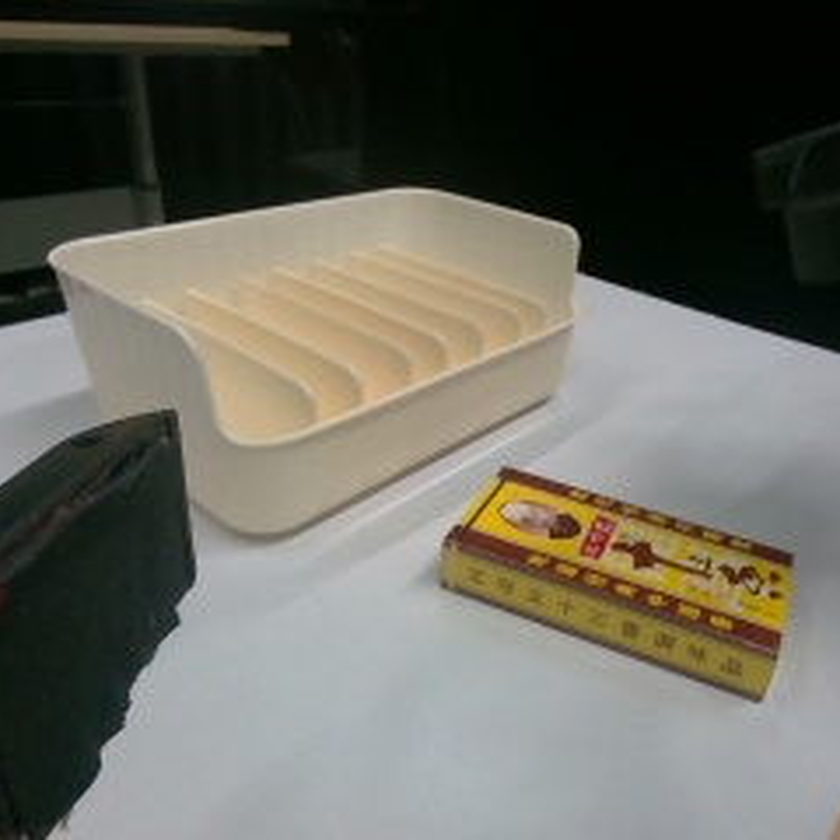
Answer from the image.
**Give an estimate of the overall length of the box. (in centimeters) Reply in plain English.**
Probably 12cm.

